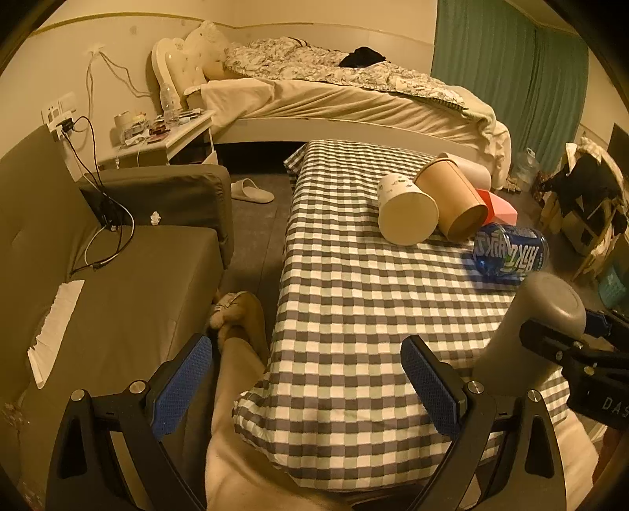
| the spot at (326, 458) observed depth | 132 mm |
| lens-to-spot at (157, 143) distance | 646 mm |
| depth of the spot at (468, 227) | 260 mm |
| depth of the spot at (238, 403) | 201 mm |
| the spot at (421, 268) distance from viewpoint | 249 mm |
| camera depth of the spot at (477, 374) | 156 mm |
| the spot at (330, 315) camera distance | 211 mm |
